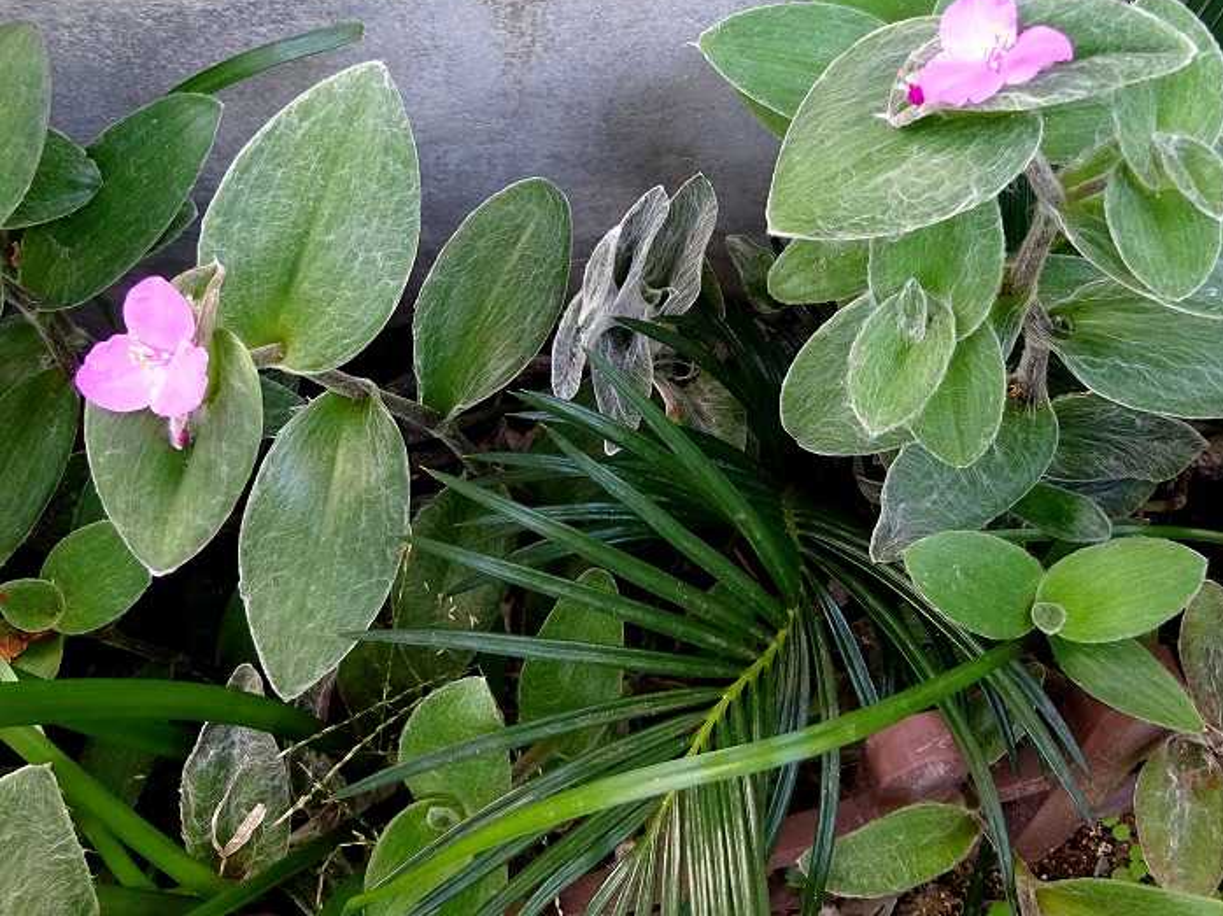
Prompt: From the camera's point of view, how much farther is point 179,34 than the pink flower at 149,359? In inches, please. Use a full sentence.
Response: Measured from the camera, point 179,34 sits behind the pink flower at 149,359 by 4.2 in.

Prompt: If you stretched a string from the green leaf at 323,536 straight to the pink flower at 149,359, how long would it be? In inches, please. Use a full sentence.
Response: The 3D distance between the green leaf at 323,536 and the pink flower at 149,359 comes to 2.6 in.

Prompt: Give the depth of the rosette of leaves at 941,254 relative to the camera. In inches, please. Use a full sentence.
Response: The picture puts the rosette of leaves at 941,254 at a depth of 14.3 in.

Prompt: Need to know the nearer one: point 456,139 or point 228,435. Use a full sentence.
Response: Looking at point 456,139 and point 228,435, what sits nearer the lens is point 228,435.

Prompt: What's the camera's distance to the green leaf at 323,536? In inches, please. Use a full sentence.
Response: As far as I can tell, the green leaf at 323,536 is 16.1 in from the camera.

